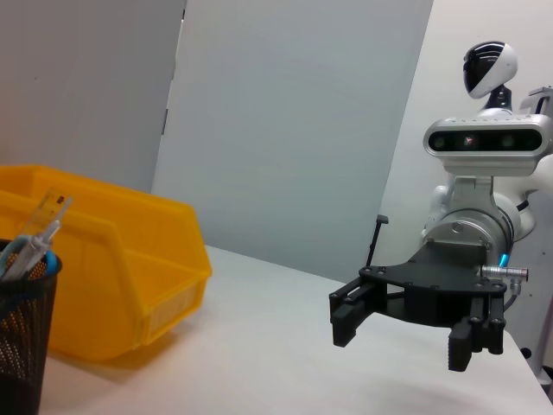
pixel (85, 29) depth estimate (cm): 62.6
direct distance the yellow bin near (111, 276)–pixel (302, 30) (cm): 60.2
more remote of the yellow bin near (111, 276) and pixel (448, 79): pixel (448, 79)
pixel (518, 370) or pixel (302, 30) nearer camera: pixel (518, 370)
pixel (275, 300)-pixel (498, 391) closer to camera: pixel (498, 391)
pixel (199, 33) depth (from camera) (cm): 86.5
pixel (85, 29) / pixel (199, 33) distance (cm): 27.0
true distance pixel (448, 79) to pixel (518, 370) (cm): 210.3
